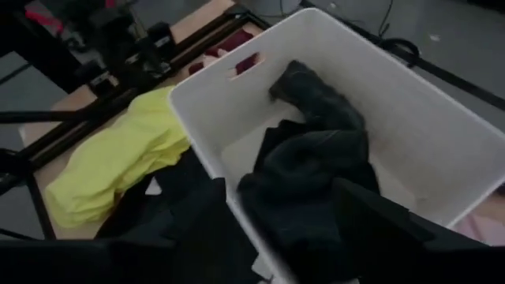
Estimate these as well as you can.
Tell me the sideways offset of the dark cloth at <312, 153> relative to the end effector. Right 2.9 inches.
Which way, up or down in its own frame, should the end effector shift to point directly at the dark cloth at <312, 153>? Down.
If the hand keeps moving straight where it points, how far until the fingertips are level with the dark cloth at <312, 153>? 9.5 inches.
